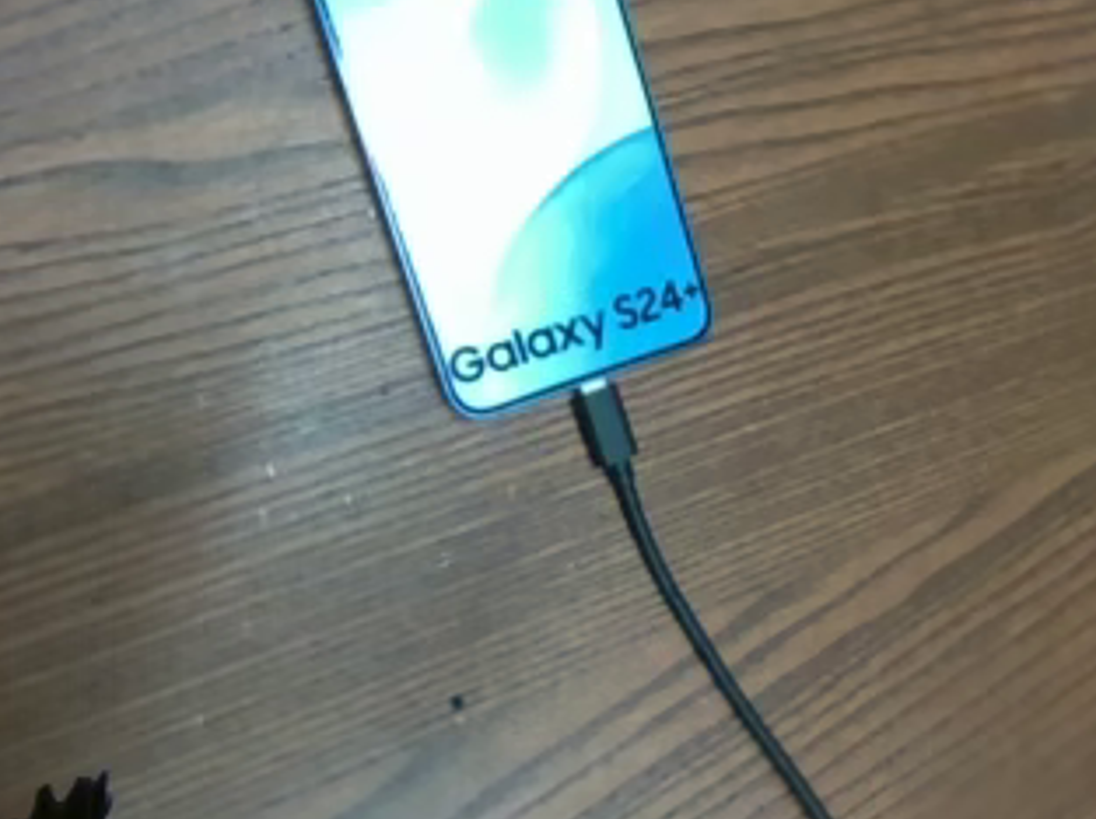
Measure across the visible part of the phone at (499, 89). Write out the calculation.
Real size ≈ 7.3 cm
Edge pixels: (357, 133), (631, 49)
Apparent size = √((631 − 357)² + (133 − 49)²) = 287 px
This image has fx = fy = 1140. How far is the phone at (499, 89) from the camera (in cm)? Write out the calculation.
Distance from the camera = focal length × real size ÷ apparent size = 1140 × 7.3 ÷ 287 = 29.0 cm
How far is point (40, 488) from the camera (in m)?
0.26
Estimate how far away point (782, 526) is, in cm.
32.8
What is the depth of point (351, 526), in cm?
28.3
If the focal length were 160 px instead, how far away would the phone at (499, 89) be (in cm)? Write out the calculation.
Distance from the camera = focal length × real size ÷ apparent size = 160 × 7.3 ÷ 287 = 4.1 cm
